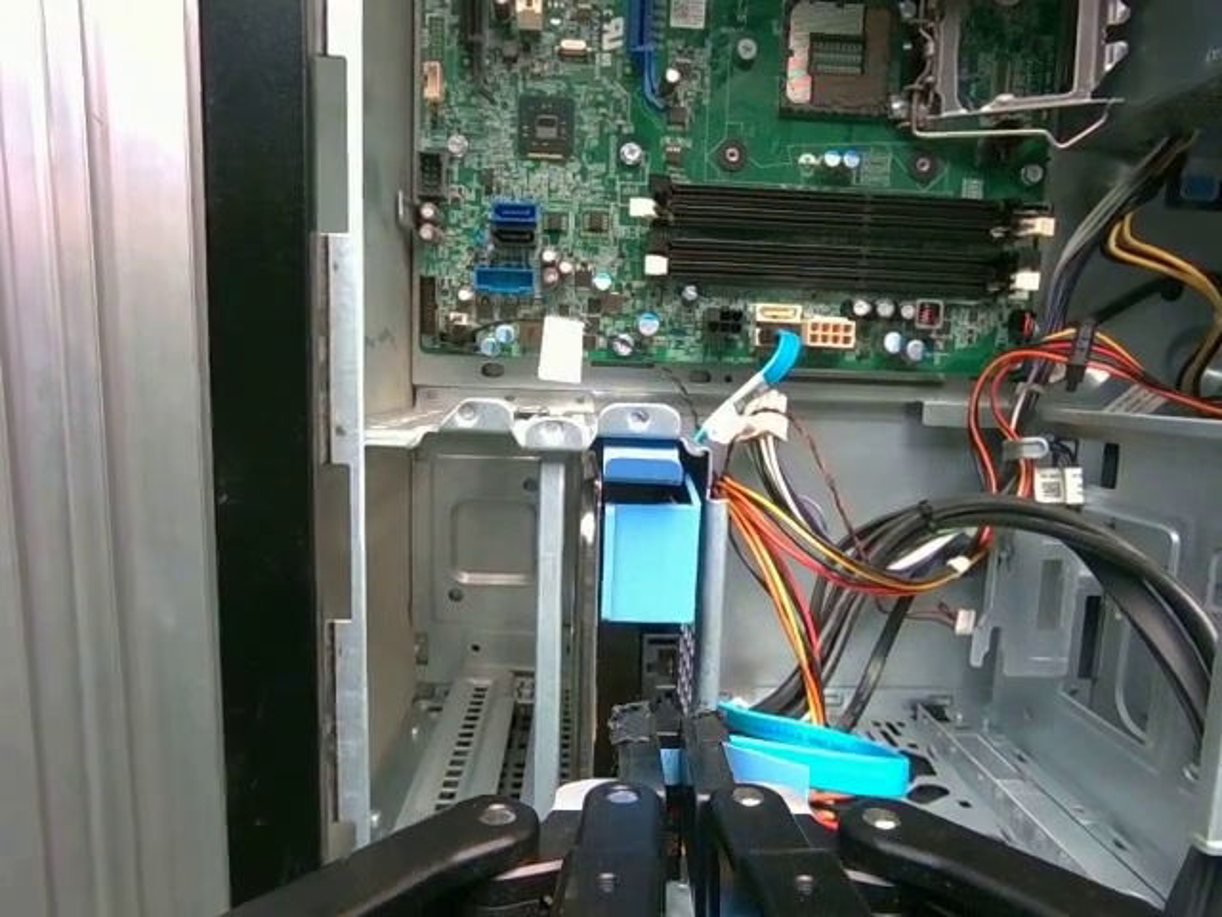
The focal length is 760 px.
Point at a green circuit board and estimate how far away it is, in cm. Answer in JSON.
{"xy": [541, 113], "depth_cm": 28.9}
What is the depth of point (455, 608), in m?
0.328
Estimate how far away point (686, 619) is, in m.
0.170
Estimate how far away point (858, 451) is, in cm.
32.6
